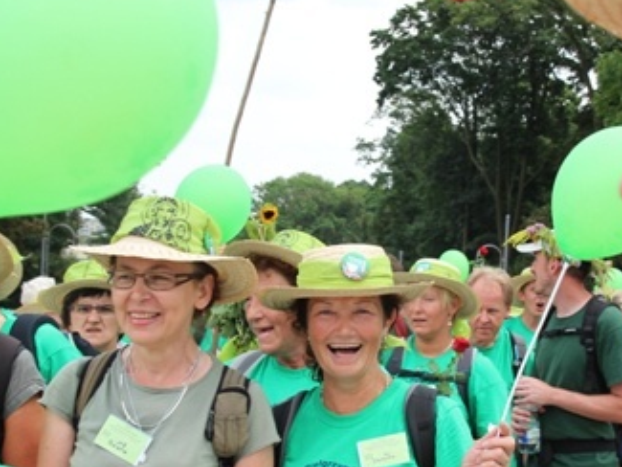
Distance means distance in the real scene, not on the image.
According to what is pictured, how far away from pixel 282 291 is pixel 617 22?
2587mm

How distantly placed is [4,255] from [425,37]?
3981cm

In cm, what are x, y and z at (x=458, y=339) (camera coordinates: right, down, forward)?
(76, 55, 575)

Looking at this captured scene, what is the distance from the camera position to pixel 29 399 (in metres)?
4.25

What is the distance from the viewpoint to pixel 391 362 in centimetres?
480

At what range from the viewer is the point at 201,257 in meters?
3.83

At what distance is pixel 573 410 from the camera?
5.50 metres

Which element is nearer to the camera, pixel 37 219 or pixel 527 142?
pixel 37 219

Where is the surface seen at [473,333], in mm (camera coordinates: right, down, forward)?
(1110, 686, 7621)

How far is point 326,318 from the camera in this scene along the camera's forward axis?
387cm

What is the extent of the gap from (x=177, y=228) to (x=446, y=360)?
7.20ft

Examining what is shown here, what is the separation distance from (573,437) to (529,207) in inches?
1561

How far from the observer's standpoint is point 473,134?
4567 centimetres

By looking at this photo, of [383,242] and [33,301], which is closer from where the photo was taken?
[33,301]

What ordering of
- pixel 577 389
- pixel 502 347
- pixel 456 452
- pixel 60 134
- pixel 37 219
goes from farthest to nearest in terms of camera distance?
pixel 37 219
pixel 502 347
pixel 577 389
pixel 456 452
pixel 60 134

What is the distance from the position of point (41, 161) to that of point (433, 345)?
4.52 metres

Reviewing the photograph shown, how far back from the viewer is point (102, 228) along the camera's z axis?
132 feet

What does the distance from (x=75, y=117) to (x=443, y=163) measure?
4704 centimetres

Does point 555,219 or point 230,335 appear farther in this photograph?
point 230,335

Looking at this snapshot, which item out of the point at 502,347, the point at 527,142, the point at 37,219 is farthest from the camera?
the point at 527,142

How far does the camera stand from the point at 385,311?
13.1 ft

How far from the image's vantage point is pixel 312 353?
397cm

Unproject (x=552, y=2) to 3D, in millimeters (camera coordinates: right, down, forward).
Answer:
(8224, -7872, 38160)
